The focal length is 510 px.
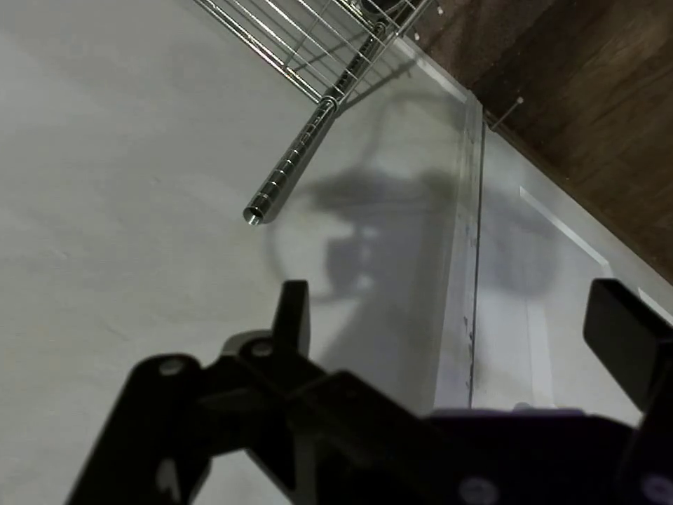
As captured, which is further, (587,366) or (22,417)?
(587,366)

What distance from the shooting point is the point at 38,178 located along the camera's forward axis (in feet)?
1.396

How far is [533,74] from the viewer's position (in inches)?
47.55

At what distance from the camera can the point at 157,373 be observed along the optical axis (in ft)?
0.348

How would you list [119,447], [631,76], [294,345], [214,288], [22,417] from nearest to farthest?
[119,447] < [294,345] < [22,417] < [214,288] < [631,76]

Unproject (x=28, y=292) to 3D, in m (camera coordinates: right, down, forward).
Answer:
(-0.219, 0.029, 0.374)

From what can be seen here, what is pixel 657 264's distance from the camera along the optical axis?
4.610 feet

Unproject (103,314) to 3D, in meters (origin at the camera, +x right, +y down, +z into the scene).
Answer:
(-0.175, 0.047, 0.393)

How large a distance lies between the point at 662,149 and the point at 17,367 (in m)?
1.375

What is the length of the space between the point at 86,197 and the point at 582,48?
3.670ft

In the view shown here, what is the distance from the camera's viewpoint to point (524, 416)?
0.094 metres

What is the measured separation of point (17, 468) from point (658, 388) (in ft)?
1.157

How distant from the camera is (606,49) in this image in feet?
3.718

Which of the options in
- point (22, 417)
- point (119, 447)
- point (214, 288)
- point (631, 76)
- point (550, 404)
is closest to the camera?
point (119, 447)

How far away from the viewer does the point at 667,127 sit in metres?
1.193

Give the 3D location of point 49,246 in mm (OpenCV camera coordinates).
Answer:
(-218, -4, 401)

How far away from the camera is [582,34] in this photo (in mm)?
1126

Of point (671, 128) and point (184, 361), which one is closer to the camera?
point (184, 361)

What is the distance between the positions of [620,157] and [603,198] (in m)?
0.122

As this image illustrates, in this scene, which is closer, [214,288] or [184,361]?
[184,361]

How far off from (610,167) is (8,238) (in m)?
1.328

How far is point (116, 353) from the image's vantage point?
383 mm

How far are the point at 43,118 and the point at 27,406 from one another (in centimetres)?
25.4
